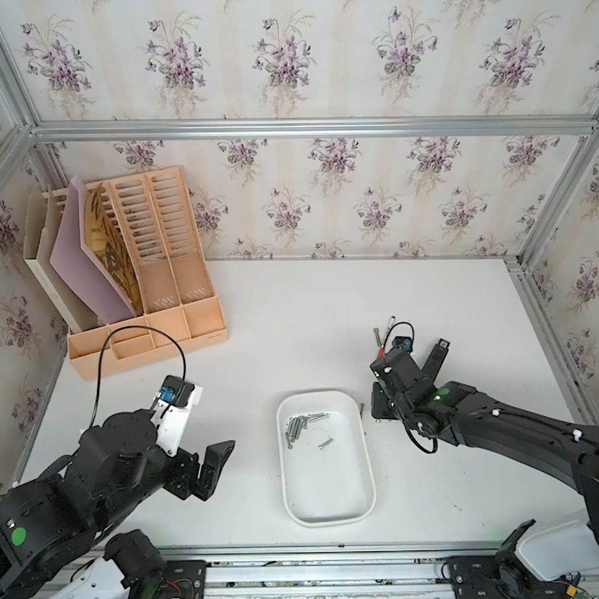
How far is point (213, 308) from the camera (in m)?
1.026
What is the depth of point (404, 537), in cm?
82.2
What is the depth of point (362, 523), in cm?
78.8
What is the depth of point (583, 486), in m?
0.450
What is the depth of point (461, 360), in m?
1.027
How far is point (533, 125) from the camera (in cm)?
96.8
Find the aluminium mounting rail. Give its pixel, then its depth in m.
(286, 585), 0.758 m
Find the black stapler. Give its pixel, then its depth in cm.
(432, 367), 98.8 cm
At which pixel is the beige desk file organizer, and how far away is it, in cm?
(146, 226), 111.2 cm
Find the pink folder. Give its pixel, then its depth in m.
(66, 252), 0.839 m
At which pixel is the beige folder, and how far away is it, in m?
(44, 210), 0.886 m
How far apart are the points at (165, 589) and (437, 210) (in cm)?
100.6
